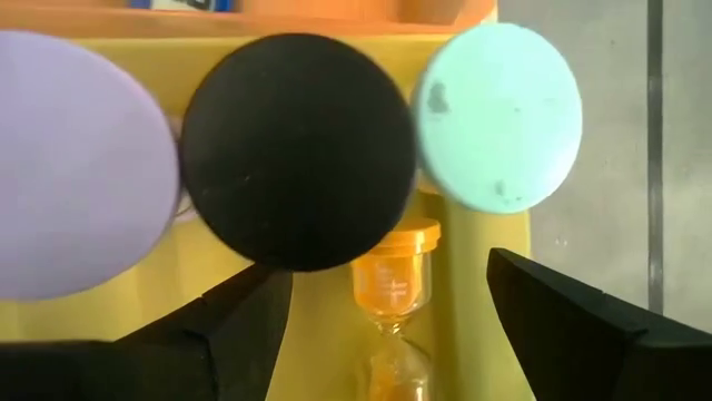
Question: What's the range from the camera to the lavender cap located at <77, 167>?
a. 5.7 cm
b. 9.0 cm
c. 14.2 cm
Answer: a

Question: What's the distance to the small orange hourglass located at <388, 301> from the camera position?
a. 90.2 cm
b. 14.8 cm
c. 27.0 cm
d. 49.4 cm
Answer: b

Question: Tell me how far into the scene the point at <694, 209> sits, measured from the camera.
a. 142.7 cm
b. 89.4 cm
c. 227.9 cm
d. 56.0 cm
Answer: a

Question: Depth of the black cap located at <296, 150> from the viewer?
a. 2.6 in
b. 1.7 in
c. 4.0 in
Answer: a

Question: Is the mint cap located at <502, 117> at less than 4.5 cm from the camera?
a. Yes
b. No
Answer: b

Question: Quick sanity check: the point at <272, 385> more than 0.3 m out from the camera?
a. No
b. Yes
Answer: a

